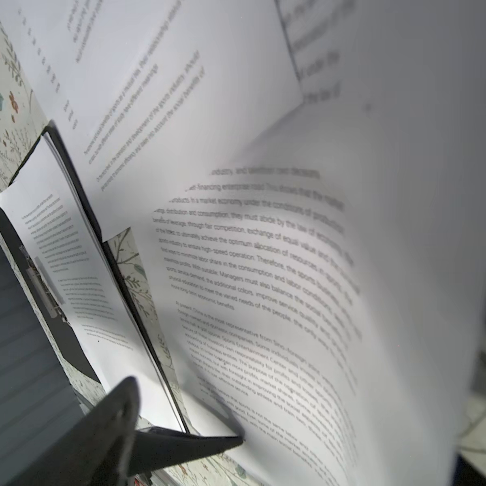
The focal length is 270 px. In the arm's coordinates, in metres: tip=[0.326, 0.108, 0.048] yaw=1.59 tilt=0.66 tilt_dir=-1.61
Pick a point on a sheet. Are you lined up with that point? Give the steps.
Sheet: at (163, 83)
Going straight down, the gripper lands at: (306, 324)
Offset right in the image ≈ -0.079 m
Offset up in the image ≈ 0.092 m
Image right, in the arm's axes = (cos(yaw), sin(yaw)) = (cos(1.59), sin(1.59)) = (-0.019, 1.000)
Image up, in the arm's axes = (-sin(yaw), cos(yaw)) = (-1.000, -0.019)
Move = offset right × image right + offset up × image up = -0.079 × (-0.019, 1.000) + 0.092 × (-1.000, -0.019) = (-0.090, -0.081) m
New position = tip + move = (0.326, 0.108) + (-0.090, -0.081) = (0.236, 0.027) m
Distance to move = √((-0.090)² + (-0.081)²) = 0.121 m
Lined up (within 0.02 m)? 0.121 ≥ 0.02, so no
